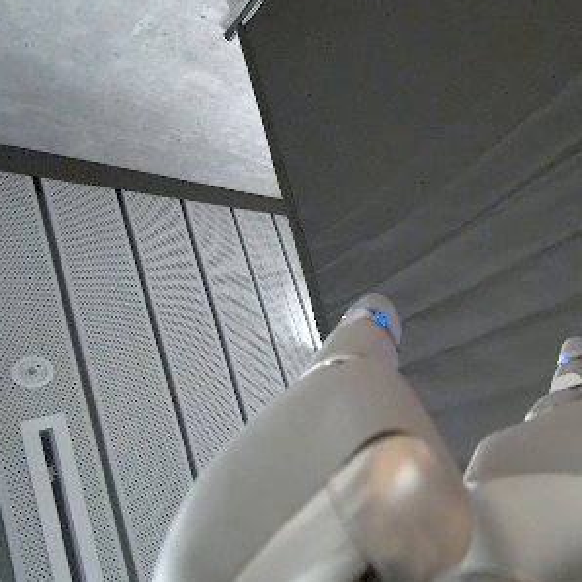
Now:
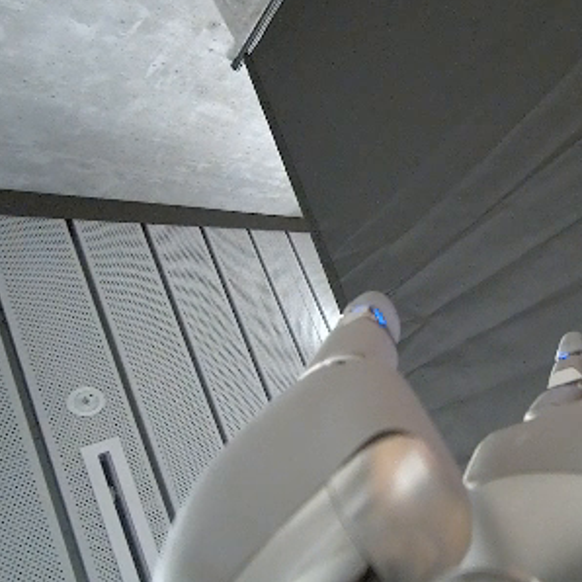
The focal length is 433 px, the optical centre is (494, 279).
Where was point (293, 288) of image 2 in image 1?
[273, 272]
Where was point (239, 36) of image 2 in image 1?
[234, 4]
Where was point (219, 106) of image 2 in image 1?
[208, 76]
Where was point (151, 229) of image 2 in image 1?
[126, 197]
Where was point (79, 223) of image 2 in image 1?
[47, 183]
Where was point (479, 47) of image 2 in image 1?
[482, 44]
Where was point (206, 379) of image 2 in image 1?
[167, 357]
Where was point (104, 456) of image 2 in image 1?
[46, 432]
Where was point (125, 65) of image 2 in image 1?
[108, 21]
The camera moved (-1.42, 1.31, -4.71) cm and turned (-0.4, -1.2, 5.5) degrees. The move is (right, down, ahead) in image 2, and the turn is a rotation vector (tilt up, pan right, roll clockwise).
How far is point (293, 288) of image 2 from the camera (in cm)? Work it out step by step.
Match in image 1: (273, 272)
Lens distortion: small
Corrected for the turn = (273, 272) rotated by (0.4, 1.2, -5.5) degrees = (285, 290)
Shift in x = 285 - 293 = -8 px, too small to triangulate
Depth by eye ≈ 186.4 cm
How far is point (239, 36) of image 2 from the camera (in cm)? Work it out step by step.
Match in image 1: (234, 4)
Lens distortion: small, but non-square pixels can throw off triangulation
Depth by eye ≈ 114.2 cm
